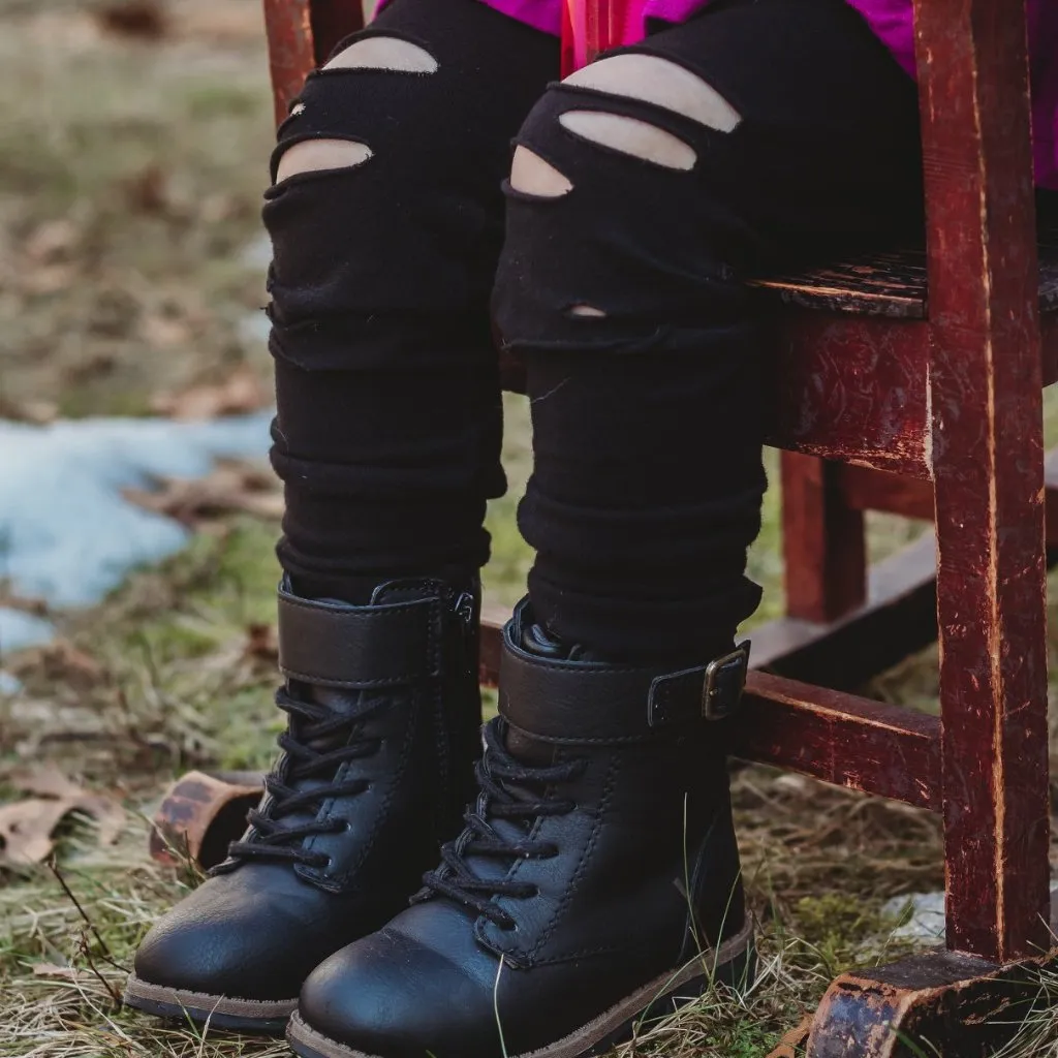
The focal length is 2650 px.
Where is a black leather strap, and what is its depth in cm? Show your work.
Location: (612, 695)
Endpoints: (499, 693), (741, 695)
Apparent size = sqrt((741 - 499)^2 + (695 - 693)^2) = 242 px
Physical size: about 8.4 cm
Distance from the camera = focal length * physical size / apparent size = 2650 * 8.4 / 242 = 92.0 cm
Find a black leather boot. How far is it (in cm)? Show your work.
Location: (332, 803)
Endpoints: (211, 1022), (468, 581)
Apparent size = sqrt((468 - 211)^2 + (1022 - 581)^2) = 510 px
Physical size: about 18.8 cm
Distance from the camera = focal length * physical size / apparent size = 2650 * 18.8 / 510 = 97.7 cm
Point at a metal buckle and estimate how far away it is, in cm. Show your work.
Location: (712, 681)
Endpoints: (703, 718), (745, 643)
Apparent size = sqrt((745 - 703)^2 + (718 - 643)^2) = 86 px
Physical size: about 3.1 cm
Distance from the camera = focal length * physical size / apparent size = 2650 * 3.1 / 86 = 95.5 cm
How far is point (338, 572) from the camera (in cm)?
98.7
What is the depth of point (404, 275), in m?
0.95
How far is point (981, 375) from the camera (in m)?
0.87
